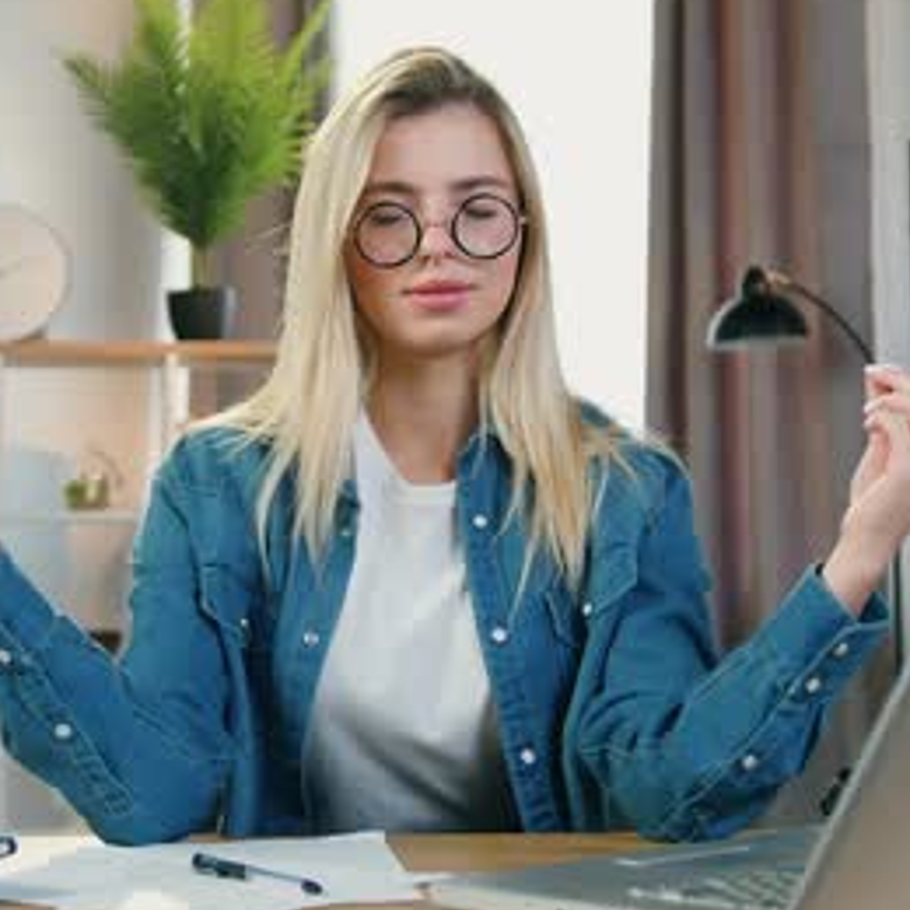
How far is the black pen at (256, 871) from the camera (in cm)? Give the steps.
Edges: (190, 859), (324, 890)
Physical size across the line of sight ≈ 8.1 cm
Size in pixels = √((324 - 190)² + (890 - 859)²) = 138 px
Focal length ≈ 2150 px
Depth = focal length · physical size / size in pixels = 2150 · 8.1 / 138 = 126.2 cm
